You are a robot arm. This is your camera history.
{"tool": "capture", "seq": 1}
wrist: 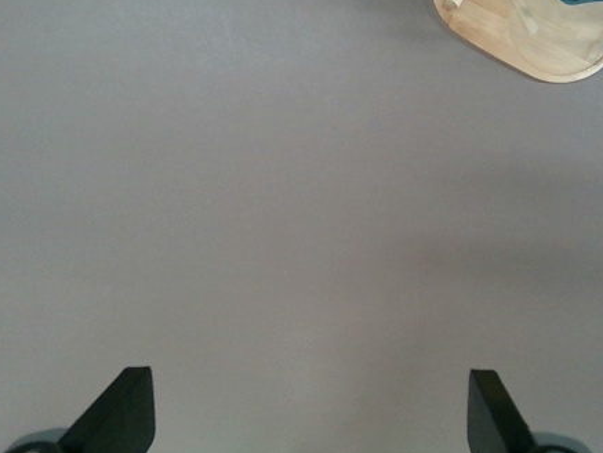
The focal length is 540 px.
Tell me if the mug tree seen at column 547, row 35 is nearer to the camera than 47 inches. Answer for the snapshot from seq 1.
Yes
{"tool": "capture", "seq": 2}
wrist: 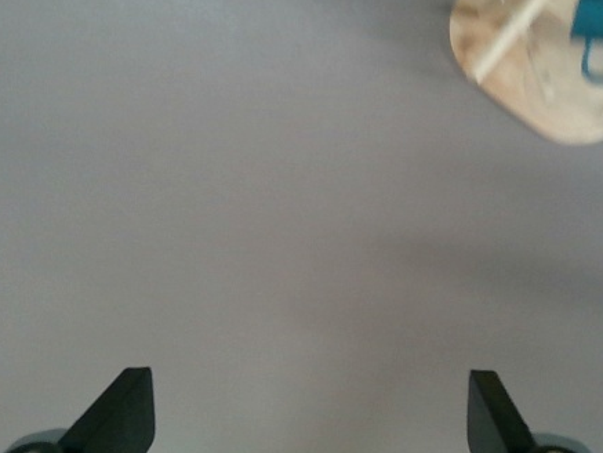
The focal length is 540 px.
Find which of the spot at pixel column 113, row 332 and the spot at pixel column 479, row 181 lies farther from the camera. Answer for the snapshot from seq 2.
The spot at pixel column 113, row 332
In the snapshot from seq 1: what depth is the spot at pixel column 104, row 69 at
24.9 inches
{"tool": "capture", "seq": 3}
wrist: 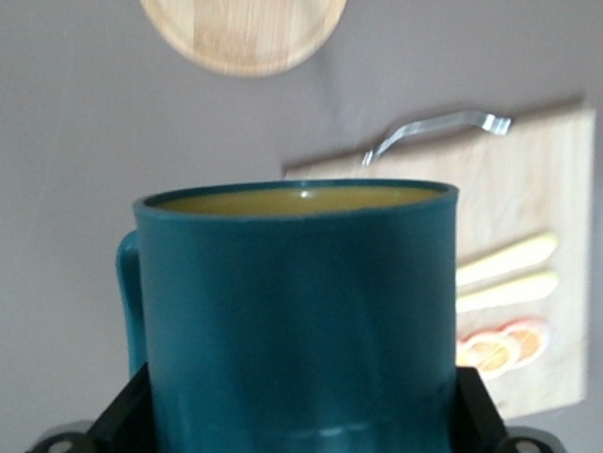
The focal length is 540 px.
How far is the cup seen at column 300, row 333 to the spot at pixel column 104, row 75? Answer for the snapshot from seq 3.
12.8 inches
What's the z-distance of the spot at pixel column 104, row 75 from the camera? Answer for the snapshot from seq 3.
14.6 inches
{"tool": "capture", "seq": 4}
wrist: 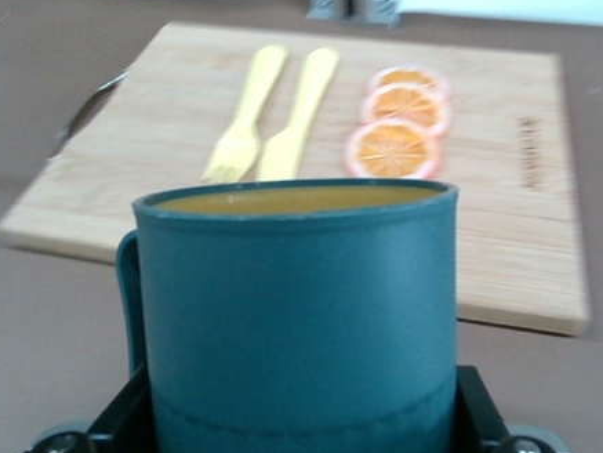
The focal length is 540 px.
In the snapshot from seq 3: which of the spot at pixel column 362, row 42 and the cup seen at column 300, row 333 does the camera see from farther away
The spot at pixel column 362, row 42
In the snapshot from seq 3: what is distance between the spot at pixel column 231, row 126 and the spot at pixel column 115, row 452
11.7 inches
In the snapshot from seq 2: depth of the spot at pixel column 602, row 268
22.9 inches
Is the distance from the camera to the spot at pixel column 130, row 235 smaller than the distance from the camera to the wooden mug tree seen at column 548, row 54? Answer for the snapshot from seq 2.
No
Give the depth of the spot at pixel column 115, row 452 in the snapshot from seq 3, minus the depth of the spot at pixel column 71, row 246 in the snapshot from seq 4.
-7.7 inches
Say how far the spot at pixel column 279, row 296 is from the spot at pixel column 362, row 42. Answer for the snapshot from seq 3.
11.9 inches
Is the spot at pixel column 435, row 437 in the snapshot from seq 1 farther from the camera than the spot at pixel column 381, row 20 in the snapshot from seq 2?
Yes
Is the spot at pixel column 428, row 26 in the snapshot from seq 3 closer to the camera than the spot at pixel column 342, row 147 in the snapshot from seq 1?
Yes
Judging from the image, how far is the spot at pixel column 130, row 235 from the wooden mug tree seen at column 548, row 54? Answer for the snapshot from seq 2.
20.0 inches
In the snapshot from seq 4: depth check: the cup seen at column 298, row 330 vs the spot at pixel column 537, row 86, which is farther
The spot at pixel column 537, row 86
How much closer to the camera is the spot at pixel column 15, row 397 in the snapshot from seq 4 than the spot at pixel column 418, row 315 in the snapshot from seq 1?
15.2 inches
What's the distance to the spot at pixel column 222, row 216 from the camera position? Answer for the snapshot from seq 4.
4.0 inches
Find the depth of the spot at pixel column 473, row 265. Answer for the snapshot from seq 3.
17.5 inches
